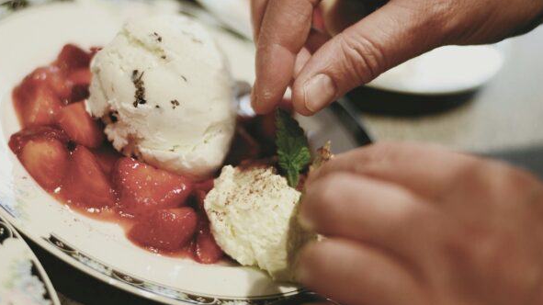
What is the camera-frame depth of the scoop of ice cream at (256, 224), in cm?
50.1
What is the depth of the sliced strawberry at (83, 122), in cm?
53.8
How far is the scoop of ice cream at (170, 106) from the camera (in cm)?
54.0
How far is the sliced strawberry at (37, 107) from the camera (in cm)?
53.8
